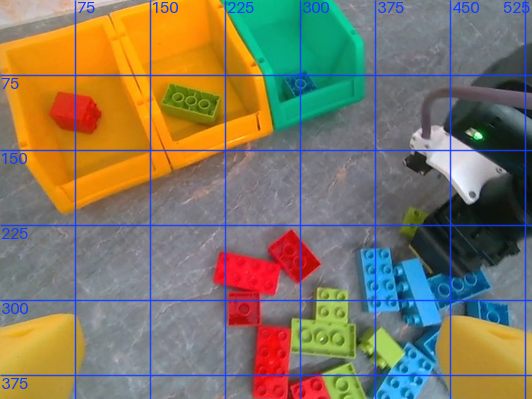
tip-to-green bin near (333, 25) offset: Right by 0.084 meters, up by 0.073 meters and forward by 0.394 meters
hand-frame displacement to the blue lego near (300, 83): Right by 0.049 meters, up by 0.009 meters and forward by 0.387 meters
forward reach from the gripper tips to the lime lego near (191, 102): 0.363 meters
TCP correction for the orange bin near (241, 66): Left by 0.021 meters and up by 0.032 meters
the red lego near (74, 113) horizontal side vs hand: Left
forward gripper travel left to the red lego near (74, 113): 0.324 meters
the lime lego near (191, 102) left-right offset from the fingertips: Left by 0.082 meters
